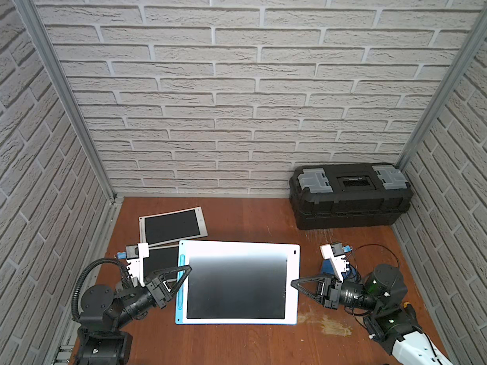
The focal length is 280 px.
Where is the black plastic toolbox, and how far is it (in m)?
(354, 195), 1.001 m
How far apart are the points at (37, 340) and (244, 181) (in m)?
0.892
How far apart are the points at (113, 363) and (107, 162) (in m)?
0.854
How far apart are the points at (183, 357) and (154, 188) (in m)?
0.712
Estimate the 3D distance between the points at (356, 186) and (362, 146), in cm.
17.2
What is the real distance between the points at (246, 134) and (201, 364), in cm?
78.0
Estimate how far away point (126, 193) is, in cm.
126.5
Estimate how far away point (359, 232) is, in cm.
111.8
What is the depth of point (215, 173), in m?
1.181
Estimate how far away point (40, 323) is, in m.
0.822
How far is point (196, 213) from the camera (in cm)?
116.6
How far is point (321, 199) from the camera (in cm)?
99.0
